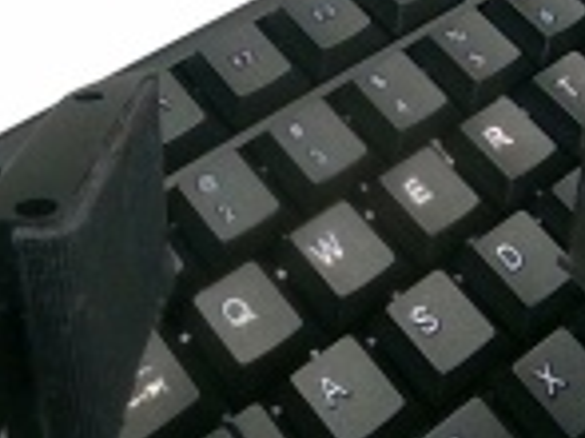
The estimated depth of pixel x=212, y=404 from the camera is 13.0 centimeters.
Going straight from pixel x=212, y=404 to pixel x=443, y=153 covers 6.2 centimeters.
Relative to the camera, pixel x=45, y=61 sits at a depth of 18.3 centimeters.
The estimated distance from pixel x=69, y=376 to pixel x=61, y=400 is 0.3 centimeters.
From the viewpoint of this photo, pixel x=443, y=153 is 15.6 centimeters away.
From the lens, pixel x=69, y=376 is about 8.2 centimeters away.
